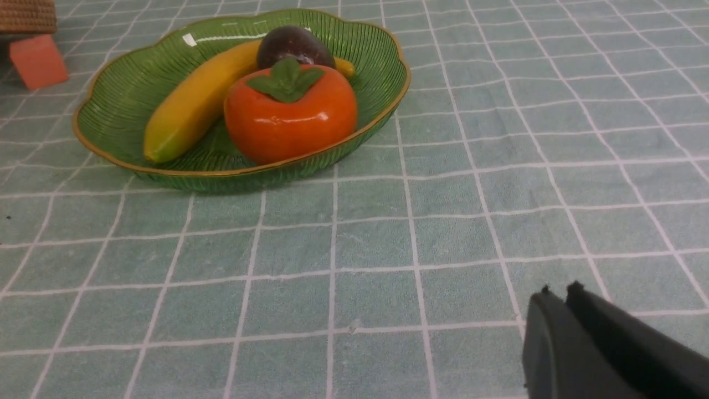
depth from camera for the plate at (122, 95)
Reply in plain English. I'd say 40.8 cm.
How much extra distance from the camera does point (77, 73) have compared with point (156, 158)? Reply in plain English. The gap is 14.8 cm.
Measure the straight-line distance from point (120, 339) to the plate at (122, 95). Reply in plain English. The distance is about 22.6 cm.
